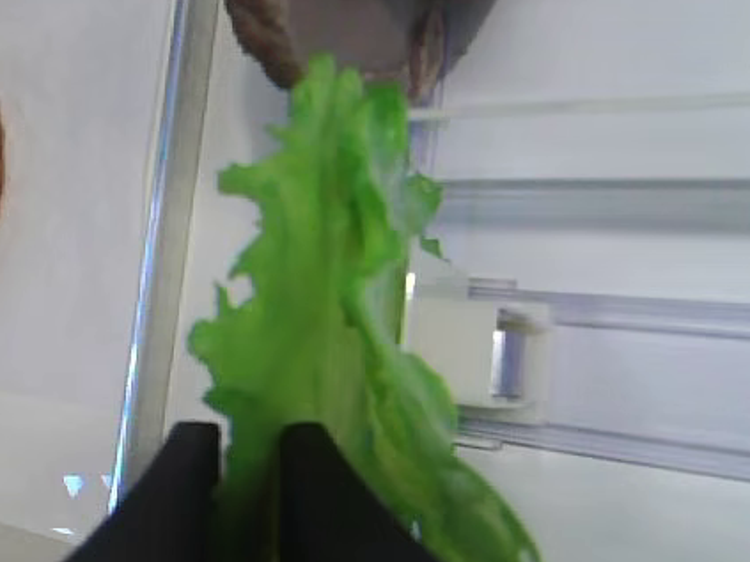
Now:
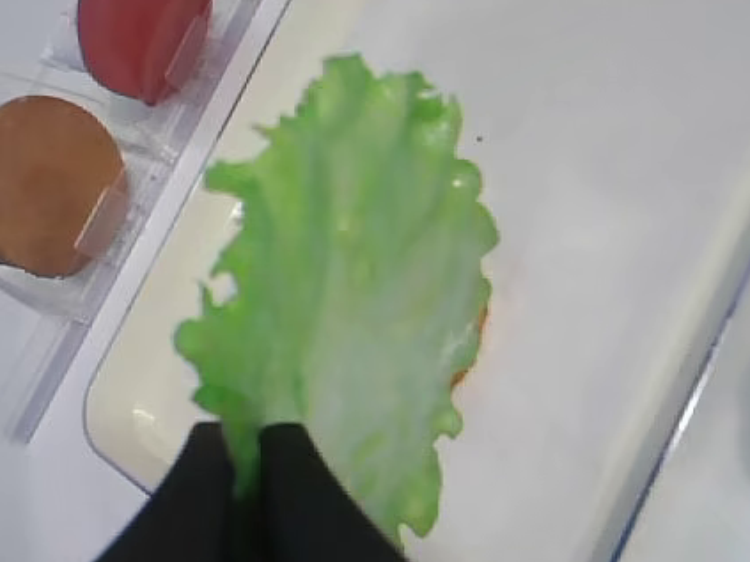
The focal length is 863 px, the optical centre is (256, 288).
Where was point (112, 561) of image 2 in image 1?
on the gripper
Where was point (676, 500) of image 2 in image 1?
[216, 252]
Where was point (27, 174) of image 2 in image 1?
out of view
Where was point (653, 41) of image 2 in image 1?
out of view
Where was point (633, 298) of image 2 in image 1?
[126, 53]
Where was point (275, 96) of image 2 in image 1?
out of view
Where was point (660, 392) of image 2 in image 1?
[172, 142]
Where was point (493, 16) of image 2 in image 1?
out of view
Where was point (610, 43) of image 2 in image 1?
out of view
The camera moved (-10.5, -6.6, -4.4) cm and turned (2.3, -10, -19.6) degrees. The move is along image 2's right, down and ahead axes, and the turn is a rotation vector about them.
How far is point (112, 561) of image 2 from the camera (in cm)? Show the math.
Match in image 1: it moves with the camera, so can't triangulate
Depth ≈ 8.1 cm
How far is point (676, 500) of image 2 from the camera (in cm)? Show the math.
Match in image 1: (216, 252)
Lens distortion: small
With the camera's turn undone = (216, 252) rotated by (-2.3, 10, 19.6) degrees = (373, 300)
Disparity in x = 373 - 676 = -303 px
Pixels from centre = 373 - 256 = 117 px
Depth = (focal length × move right - pixels from centre × move ahead) / disparity = (863 × (-10.5) - 117 × (-4.4)) / (-303) = (-9061.5 - (-514.8)) / (-303) = -8546.7 / (-303) = 28.2 cm
